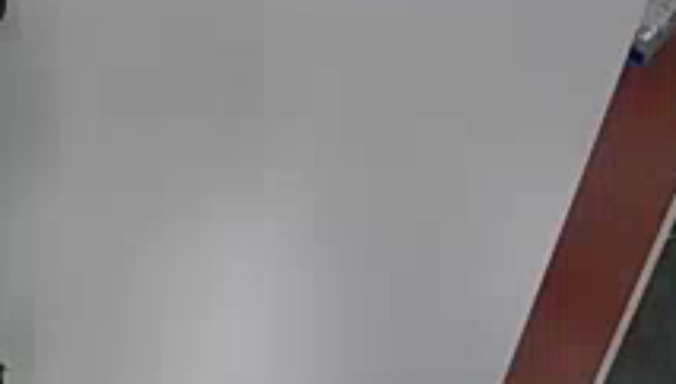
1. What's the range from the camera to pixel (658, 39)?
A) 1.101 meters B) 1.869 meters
B
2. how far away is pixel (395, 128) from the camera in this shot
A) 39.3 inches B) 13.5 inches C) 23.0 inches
B
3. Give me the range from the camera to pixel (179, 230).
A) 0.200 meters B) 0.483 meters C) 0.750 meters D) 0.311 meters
D
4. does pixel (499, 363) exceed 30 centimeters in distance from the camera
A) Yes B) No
A
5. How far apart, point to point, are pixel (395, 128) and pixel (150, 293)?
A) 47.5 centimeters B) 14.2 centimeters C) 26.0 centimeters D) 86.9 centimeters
B
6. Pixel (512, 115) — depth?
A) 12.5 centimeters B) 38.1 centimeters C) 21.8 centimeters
B
